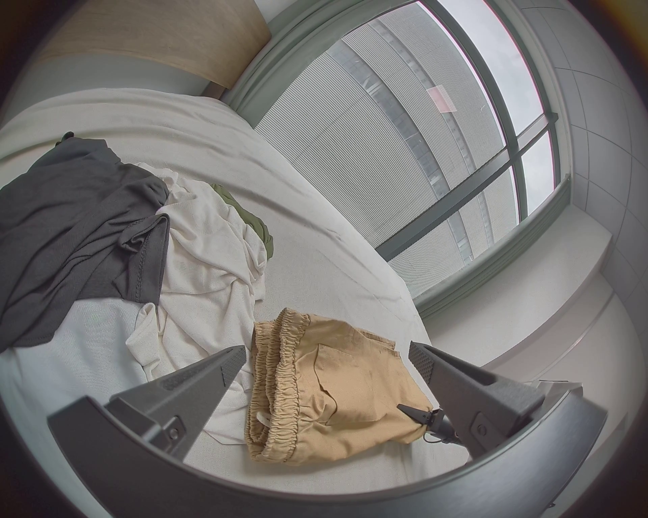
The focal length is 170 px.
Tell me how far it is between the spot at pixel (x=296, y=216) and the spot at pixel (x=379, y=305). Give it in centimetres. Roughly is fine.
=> about 43 cm
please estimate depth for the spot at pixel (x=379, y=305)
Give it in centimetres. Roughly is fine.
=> about 62 cm
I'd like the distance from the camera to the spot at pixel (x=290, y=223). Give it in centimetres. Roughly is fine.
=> about 46 cm
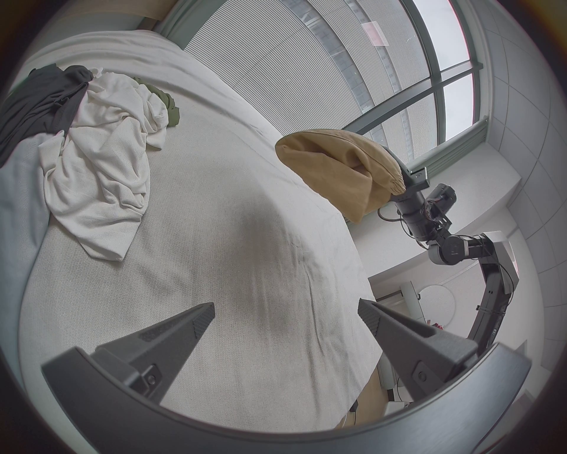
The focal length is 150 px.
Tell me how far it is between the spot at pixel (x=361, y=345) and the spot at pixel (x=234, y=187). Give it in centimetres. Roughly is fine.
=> about 61 cm
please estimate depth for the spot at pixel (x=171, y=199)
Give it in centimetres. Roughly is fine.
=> about 18 cm
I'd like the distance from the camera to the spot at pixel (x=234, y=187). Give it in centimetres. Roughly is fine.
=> about 30 cm
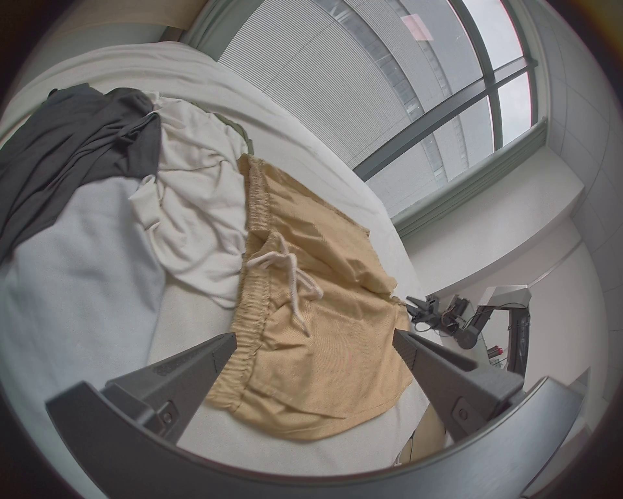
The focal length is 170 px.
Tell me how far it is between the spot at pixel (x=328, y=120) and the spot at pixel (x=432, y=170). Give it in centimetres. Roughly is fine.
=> about 118 cm
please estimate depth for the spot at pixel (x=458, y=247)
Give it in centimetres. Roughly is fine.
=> about 152 cm
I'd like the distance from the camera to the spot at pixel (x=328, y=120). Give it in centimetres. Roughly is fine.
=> about 105 cm
